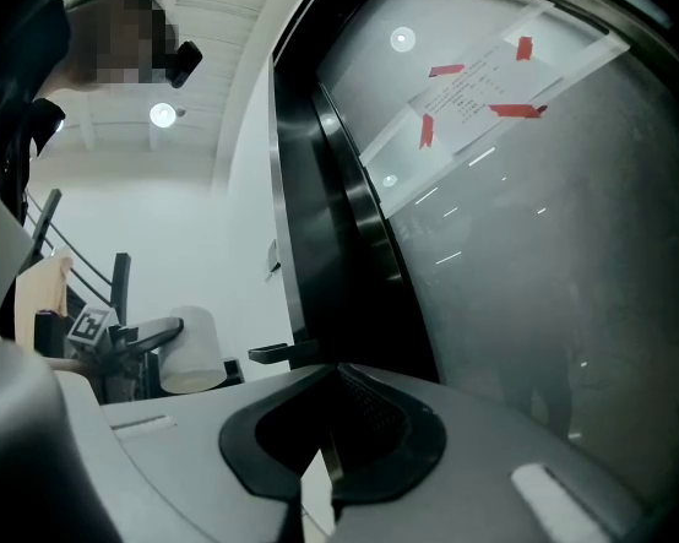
The roll seen at (194, 349) lies at roughly 0.19 metres from the camera.
In terms of distance to the camera, between the surface at (195, 207) and the holder seen at (283, 352) the larger belongs to the surface at (195, 207).
Looking through the camera, the surface at (223, 327) is about 2.66 metres away.
